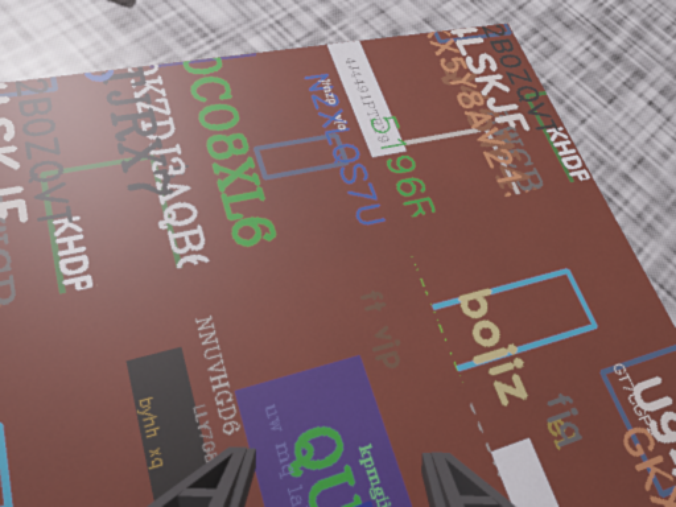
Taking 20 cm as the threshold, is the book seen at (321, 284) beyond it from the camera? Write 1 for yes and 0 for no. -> 0
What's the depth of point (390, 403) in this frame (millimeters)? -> 138 mm
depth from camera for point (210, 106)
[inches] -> 6.4 in
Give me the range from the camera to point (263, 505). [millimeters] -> 124 mm
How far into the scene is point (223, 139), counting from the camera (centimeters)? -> 16.0 cm
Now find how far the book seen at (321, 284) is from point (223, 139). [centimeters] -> 4.8 cm
